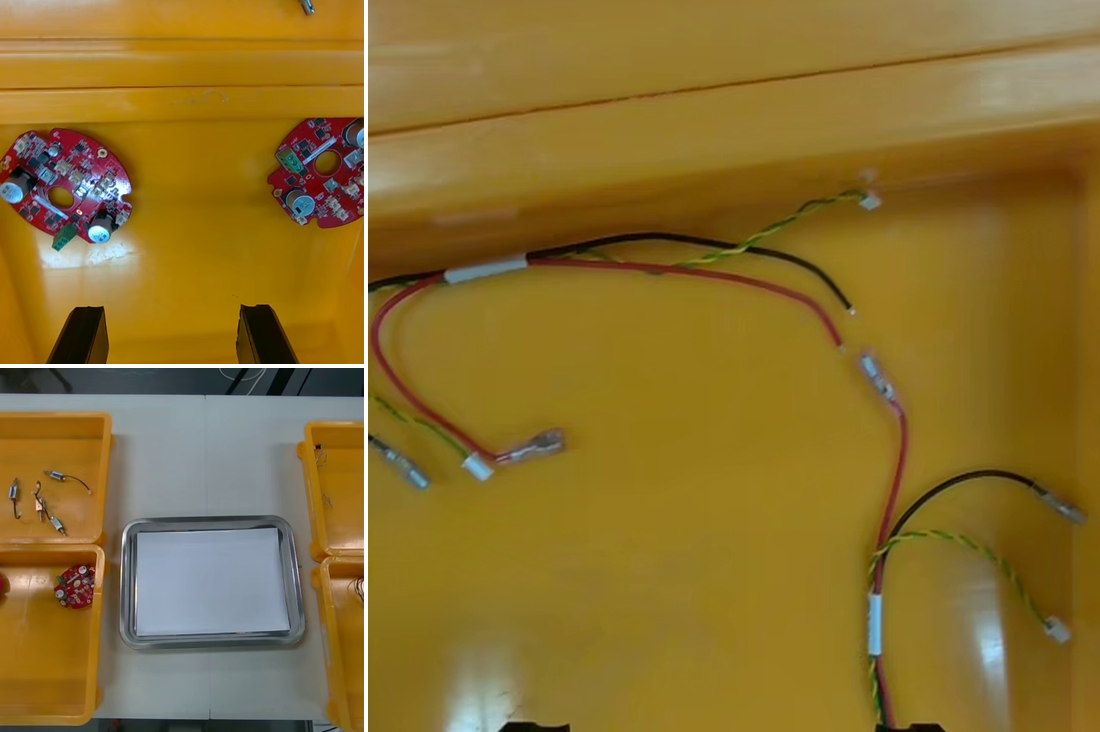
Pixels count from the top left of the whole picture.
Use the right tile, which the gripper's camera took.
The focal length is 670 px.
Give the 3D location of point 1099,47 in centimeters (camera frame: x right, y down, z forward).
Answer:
(7.1, -6.2, 13.5)

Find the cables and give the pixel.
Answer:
(873, 623)

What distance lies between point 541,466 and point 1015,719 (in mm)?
197

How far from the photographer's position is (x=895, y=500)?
0.220 m

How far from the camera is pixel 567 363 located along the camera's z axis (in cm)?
20.5

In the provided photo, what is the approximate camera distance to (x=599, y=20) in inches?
5.14

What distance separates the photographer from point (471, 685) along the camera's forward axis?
0.222 meters

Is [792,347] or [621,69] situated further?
[792,347]

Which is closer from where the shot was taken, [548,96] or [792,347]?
[548,96]

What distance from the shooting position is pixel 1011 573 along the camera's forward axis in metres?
0.227

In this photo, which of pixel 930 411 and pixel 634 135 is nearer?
pixel 634 135

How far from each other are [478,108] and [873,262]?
0.120 m

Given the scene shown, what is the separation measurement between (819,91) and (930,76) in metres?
0.022

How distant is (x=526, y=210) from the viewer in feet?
0.499

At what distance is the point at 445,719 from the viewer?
0.224 meters

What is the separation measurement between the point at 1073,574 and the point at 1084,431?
54 millimetres

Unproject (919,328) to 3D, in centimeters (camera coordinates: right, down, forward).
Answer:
(5.8, -1.1, 21.1)

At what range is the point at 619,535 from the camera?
0.215 metres
